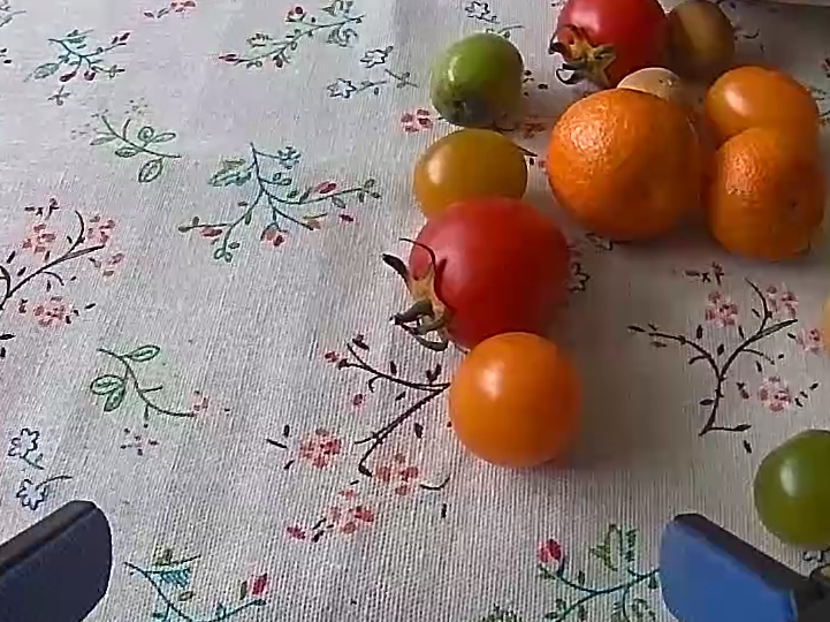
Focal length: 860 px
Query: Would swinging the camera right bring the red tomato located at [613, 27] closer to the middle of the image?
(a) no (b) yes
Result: b
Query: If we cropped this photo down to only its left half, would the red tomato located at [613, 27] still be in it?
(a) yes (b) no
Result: b
